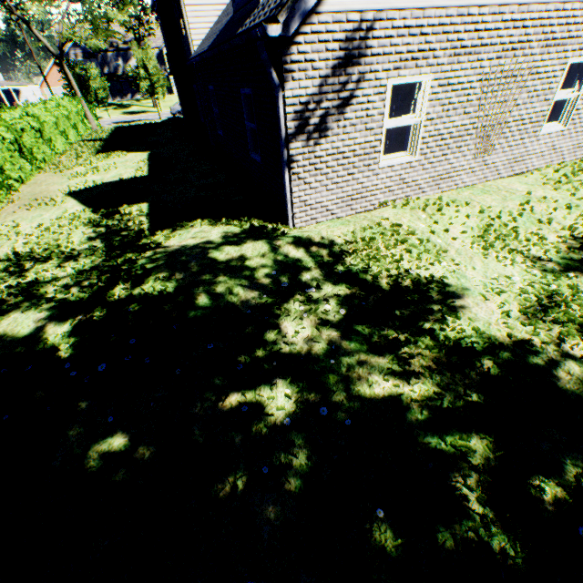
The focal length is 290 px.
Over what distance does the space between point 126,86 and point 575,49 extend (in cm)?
6714

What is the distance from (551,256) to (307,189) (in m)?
4.58

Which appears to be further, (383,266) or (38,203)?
(38,203)

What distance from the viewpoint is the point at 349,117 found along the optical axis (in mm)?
5641

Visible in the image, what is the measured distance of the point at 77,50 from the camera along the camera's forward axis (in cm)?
4750

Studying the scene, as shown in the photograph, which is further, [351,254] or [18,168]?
[18,168]

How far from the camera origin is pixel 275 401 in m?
3.30

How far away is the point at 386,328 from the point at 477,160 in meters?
6.18

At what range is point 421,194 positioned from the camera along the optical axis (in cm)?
736

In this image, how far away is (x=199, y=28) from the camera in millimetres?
11523

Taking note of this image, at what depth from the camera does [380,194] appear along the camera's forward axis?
22.6 feet

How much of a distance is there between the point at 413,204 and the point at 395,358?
175 inches

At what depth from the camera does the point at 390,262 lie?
4.92 metres

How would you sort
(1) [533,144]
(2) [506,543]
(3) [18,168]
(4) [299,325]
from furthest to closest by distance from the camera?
(3) [18,168] > (1) [533,144] > (4) [299,325] > (2) [506,543]

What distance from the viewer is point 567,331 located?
148 inches

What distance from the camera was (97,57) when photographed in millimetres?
49406

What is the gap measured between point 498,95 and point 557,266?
442 cm

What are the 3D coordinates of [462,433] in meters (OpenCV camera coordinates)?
(1.68, 1.40, 2.88)

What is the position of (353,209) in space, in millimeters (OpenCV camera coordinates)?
(1462, -1932, 6832)

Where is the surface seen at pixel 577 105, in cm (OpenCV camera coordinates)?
(757, -492, 770)

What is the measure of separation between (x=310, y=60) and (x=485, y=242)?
173 inches

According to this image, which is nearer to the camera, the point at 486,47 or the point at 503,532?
the point at 503,532

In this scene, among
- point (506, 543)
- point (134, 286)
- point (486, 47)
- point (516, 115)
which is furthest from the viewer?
point (516, 115)
